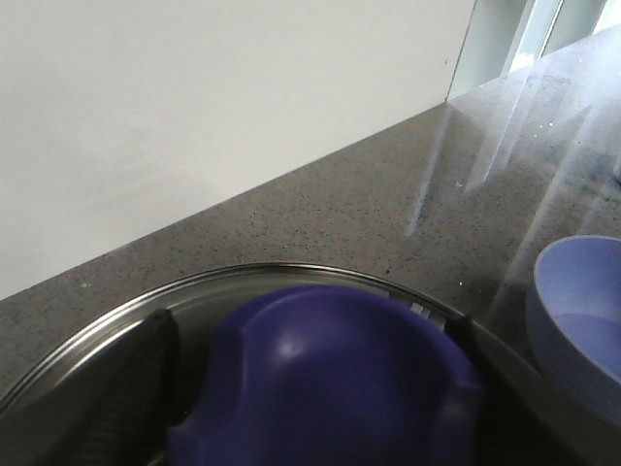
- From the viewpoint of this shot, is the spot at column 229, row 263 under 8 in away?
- no
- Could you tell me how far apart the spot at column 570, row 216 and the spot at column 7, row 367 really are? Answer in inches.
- approximately 19.8 in
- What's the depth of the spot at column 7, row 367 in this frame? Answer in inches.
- approximately 11.7 in
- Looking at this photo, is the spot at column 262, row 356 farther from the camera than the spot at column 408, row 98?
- no
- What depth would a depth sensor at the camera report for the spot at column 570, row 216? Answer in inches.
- approximately 19.6 in
